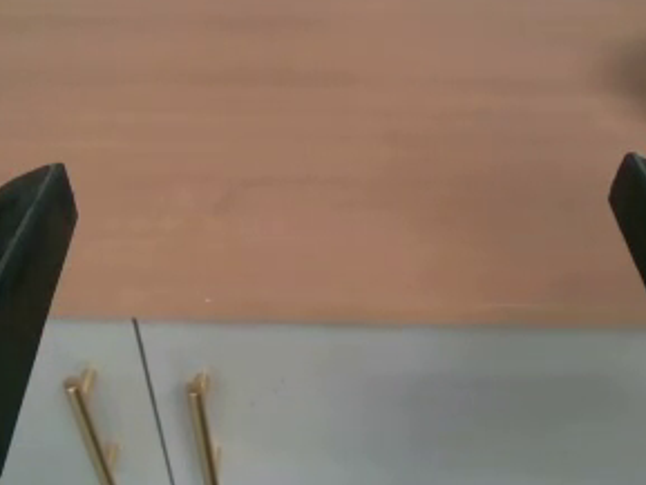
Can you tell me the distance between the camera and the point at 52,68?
60.5 cm

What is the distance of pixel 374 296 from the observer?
0.426 metres

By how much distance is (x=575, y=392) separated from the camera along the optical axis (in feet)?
1.590

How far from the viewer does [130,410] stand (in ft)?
1.616

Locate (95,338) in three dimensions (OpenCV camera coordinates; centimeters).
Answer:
(-13.6, 5.7, 42.6)

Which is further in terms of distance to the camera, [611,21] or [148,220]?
[611,21]

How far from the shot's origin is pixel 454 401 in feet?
1.611

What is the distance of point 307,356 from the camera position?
444mm

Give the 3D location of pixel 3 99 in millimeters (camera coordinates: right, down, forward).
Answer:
(-258, -115, 567)

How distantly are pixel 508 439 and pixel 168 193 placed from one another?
0.299 meters

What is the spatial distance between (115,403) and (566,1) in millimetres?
580

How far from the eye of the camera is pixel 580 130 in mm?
560

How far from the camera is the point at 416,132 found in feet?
1.805

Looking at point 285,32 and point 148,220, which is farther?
point 285,32

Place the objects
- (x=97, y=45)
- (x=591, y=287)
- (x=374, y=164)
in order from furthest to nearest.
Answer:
(x=97, y=45), (x=374, y=164), (x=591, y=287)

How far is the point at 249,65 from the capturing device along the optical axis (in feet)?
2.027

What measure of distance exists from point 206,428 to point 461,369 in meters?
0.173

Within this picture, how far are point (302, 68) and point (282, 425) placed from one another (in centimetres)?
29.7

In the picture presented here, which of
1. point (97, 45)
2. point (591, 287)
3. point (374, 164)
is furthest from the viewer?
point (97, 45)

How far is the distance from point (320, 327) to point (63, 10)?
1.511 ft

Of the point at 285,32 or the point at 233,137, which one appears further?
the point at 285,32

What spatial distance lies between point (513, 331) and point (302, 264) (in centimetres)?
12.9

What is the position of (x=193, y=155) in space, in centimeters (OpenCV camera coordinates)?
(-9.5, -6.3, 52.0)
